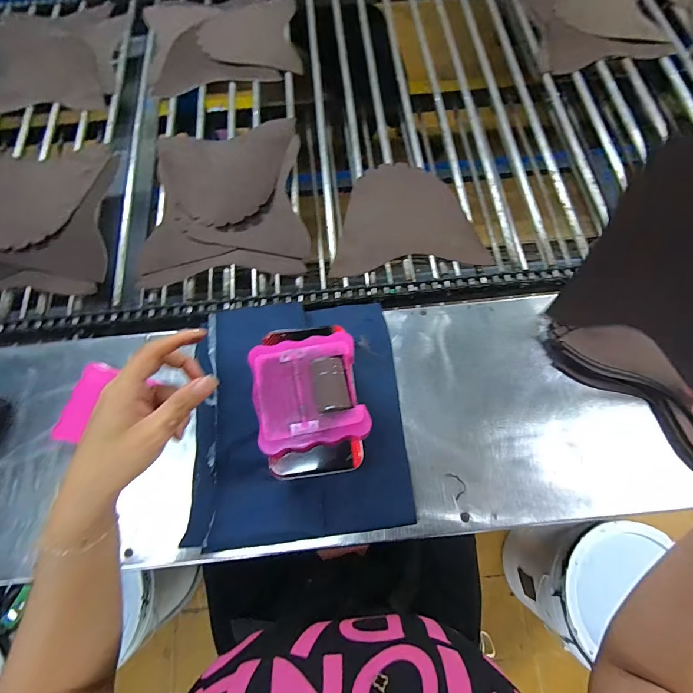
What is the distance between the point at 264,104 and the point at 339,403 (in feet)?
2.10

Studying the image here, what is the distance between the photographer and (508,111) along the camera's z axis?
2.224 feet

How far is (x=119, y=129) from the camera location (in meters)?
0.68

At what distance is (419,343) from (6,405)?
1.846ft

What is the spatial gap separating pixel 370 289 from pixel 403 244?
9.3cm

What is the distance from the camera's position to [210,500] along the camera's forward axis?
0.42 metres

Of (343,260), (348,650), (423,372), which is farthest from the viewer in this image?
(343,260)

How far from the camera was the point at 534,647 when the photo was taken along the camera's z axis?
977 millimetres

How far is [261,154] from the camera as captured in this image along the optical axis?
63.0cm

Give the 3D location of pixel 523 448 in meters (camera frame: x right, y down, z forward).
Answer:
(0.226, 0.130, 0.455)

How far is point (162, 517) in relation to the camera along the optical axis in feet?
2.17

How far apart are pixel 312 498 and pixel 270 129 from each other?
0.64 meters

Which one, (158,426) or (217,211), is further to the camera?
(217,211)

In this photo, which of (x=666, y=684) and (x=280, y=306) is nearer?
(x=666, y=684)

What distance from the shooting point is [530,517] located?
42.4cm

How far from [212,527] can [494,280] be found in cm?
51.3

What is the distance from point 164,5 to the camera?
2.569 feet

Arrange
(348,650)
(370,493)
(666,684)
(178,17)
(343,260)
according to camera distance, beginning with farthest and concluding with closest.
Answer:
(178,17)
(343,260)
(370,493)
(666,684)
(348,650)

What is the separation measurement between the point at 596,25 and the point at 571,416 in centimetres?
85.2

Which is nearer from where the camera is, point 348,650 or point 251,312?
point 348,650

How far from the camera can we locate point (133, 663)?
91.3 cm

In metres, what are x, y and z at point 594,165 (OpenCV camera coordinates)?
(0.437, -0.319, 0.627)

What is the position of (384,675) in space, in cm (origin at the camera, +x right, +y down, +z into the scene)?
(2.4, 21.1, 22.9)
